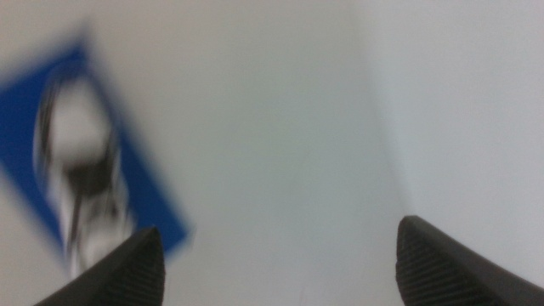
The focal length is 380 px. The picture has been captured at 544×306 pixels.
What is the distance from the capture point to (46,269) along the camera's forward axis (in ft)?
1.060

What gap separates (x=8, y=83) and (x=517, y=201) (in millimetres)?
533

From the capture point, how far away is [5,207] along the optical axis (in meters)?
0.299

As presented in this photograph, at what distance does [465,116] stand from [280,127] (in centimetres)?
21.2

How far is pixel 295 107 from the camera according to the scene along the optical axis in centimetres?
45.2

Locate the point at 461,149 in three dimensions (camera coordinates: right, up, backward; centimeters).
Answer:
(23.4, 0.5, -47.9)

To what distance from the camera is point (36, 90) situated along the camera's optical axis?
29.7cm

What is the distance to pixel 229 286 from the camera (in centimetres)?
43.3

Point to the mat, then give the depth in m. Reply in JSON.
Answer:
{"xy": [156, 203], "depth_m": 0.369}

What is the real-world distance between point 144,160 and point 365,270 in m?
0.380

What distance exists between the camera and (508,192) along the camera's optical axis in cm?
46.7

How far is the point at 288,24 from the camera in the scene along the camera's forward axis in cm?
42.6

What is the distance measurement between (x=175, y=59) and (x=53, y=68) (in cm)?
10.0

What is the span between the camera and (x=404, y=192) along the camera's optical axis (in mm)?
603

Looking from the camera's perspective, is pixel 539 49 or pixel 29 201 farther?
pixel 539 49

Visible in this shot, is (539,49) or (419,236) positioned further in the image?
(539,49)

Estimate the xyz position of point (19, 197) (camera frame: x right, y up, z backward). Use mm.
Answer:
(-197, -35, -302)

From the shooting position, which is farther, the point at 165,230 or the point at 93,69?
the point at 165,230
